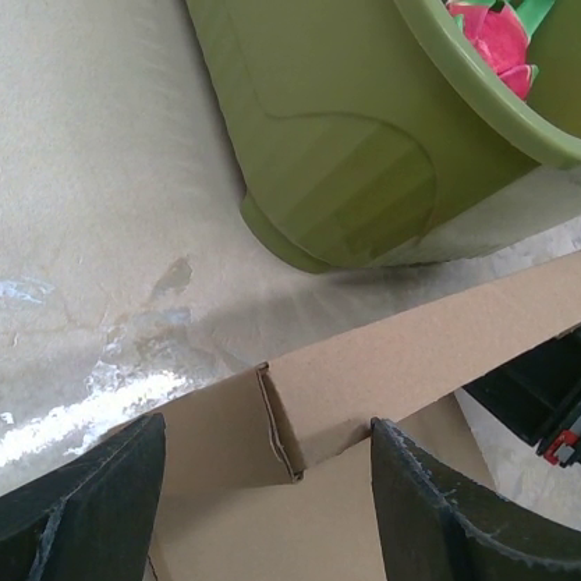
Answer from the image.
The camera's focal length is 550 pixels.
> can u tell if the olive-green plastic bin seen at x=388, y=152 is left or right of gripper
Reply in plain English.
Looks like right.
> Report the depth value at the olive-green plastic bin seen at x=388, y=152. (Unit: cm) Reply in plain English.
Somewhere near 23.5 centimeters.
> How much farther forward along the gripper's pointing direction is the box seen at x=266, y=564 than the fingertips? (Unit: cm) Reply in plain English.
Looks like 1.3 centimeters.
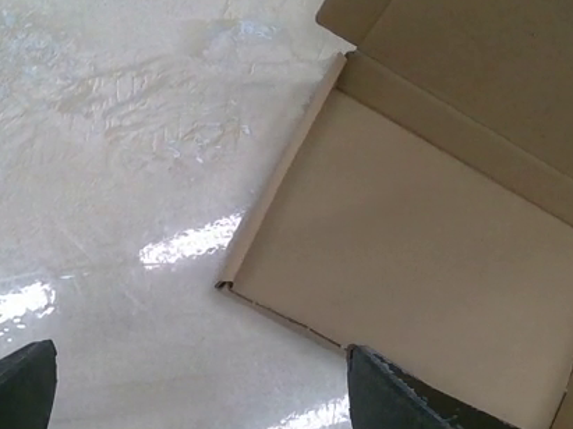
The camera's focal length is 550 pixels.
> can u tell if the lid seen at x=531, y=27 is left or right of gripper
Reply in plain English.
Looks like right.
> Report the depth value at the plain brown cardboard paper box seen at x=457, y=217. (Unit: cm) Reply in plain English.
Somewhere near 30.1 centimeters.
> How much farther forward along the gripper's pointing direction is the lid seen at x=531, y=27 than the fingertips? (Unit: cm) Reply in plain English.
Looks like 13.1 centimeters.
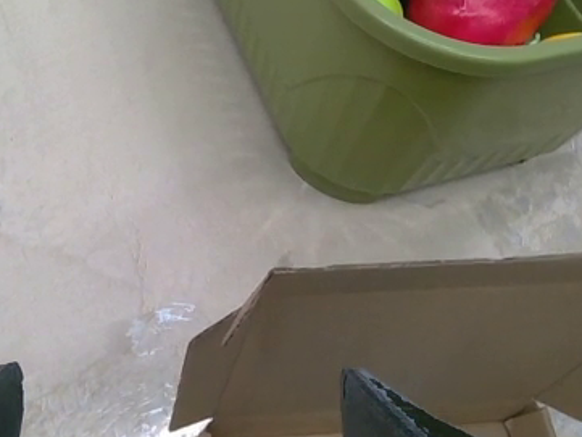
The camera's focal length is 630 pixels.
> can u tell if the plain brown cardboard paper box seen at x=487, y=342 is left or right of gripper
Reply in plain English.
Looks like right.
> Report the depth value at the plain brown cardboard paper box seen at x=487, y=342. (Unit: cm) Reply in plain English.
Somewhere near 28.4 centimeters.
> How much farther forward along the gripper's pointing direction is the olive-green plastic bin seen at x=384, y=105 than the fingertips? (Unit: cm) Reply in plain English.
Looks like 20.8 centimeters.
